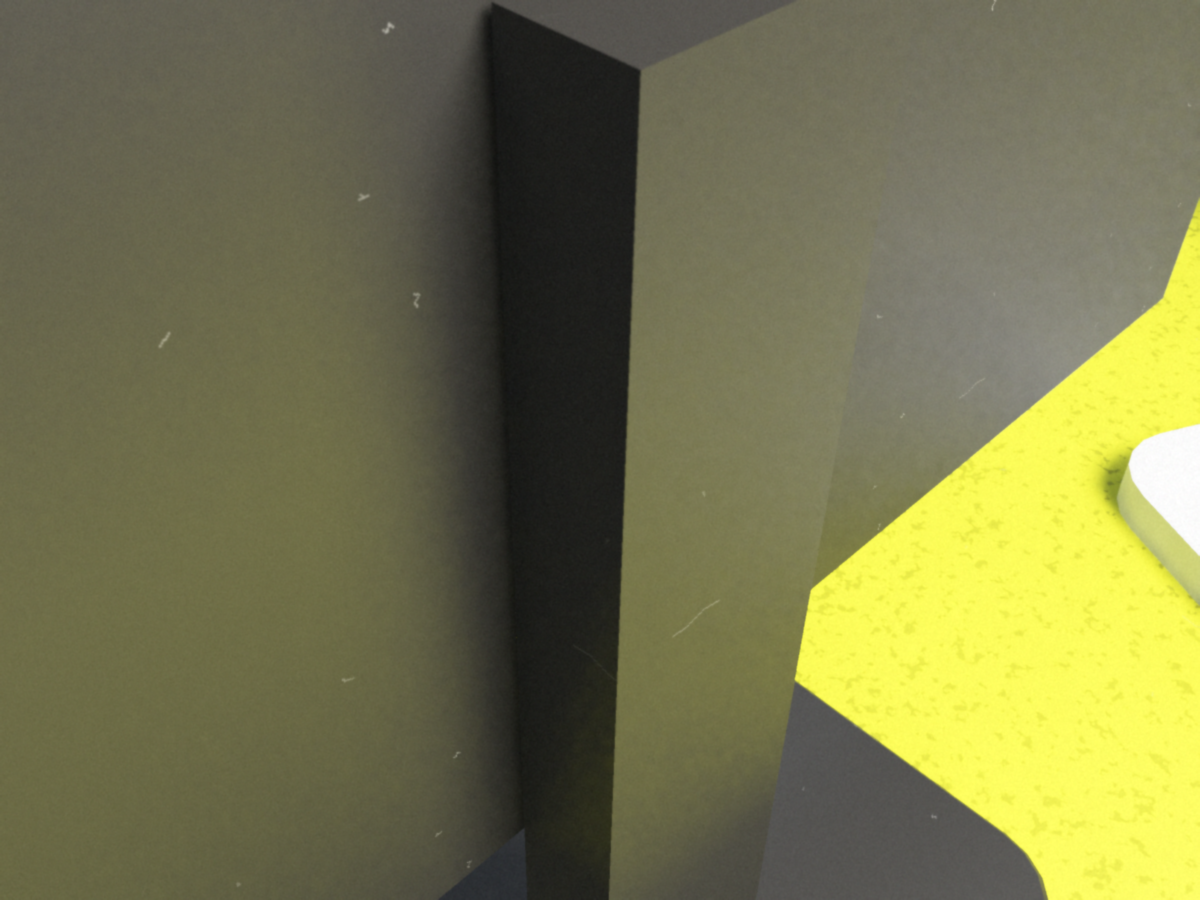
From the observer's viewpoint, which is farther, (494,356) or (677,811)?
(677,811)

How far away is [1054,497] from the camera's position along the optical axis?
19.87 inches

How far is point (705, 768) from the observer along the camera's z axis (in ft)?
0.877

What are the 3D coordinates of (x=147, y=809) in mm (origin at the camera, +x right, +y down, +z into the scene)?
(-65, 51, 190)

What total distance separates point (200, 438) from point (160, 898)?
0.270 ft

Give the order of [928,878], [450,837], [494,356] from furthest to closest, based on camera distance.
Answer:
[928,878] > [450,837] > [494,356]

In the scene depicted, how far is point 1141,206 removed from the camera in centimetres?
37.3

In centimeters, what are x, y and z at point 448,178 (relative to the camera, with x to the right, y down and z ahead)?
(-2.0, -3.5, 17.2)

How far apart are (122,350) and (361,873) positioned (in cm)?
13.0

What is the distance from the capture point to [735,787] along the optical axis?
28.6cm

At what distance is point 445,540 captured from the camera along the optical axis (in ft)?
0.691

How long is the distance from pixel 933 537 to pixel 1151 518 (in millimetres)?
77

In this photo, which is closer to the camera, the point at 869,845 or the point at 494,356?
the point at 494,356

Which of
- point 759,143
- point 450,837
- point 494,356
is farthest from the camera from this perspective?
point 450,837

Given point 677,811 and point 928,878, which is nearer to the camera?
point 677,811

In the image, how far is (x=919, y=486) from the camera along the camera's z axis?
0.355 meters

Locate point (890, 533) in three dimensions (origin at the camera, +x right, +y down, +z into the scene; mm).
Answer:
(107, 31, 489)

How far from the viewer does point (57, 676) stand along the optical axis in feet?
0.542

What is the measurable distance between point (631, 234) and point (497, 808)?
148 millimetres

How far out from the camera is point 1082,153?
32.3 centimetres

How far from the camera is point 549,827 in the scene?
0.269 m

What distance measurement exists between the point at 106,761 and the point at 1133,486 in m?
0.406

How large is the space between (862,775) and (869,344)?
164mm
